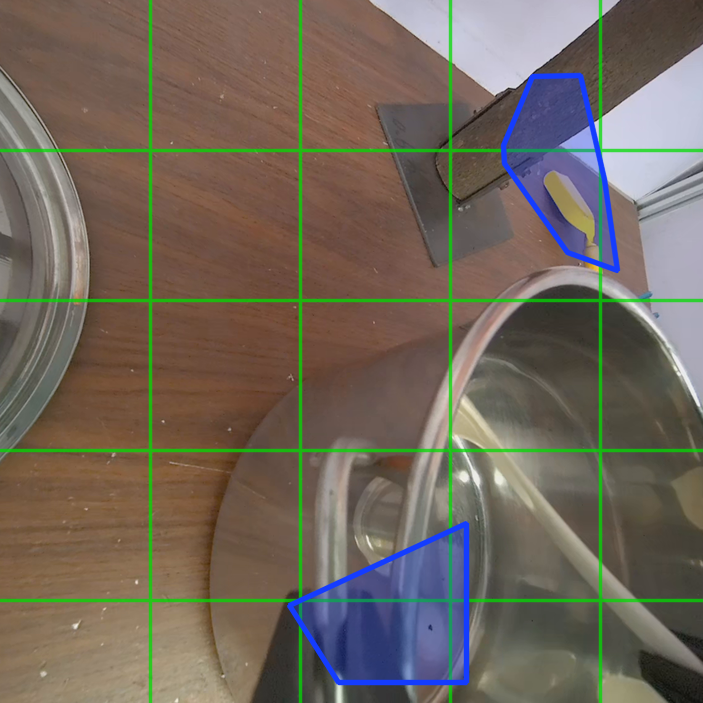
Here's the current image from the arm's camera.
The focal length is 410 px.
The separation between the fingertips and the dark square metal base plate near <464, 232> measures 39 cm.
